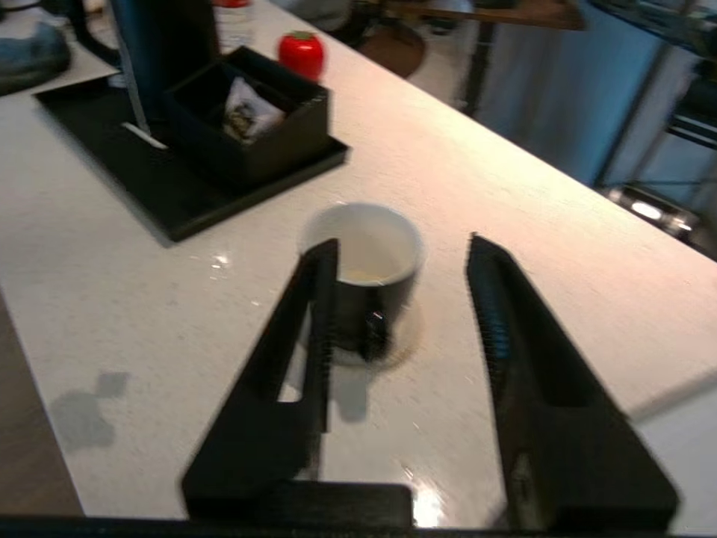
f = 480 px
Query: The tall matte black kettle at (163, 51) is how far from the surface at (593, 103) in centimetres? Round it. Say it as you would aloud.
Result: One hundred fifty-one centimetres.
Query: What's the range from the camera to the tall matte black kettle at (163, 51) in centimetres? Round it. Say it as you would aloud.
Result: Fifty-eight centimetres.
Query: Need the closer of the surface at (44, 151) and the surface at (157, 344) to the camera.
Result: The surface at (157, 344).
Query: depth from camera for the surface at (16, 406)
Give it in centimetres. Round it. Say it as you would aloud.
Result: One hundred twenty-four centimetres.
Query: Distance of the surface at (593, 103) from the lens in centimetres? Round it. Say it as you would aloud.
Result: One hundred sixty-three centimetres.
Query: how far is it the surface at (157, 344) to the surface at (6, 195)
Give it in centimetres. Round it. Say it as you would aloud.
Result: Twenty-nine centimetres.
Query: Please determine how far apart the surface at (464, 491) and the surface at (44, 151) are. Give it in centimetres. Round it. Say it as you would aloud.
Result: Sixty-one centimetres.
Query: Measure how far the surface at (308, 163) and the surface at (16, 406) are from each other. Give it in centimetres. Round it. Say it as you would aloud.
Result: One hundred sixteen centimetres.
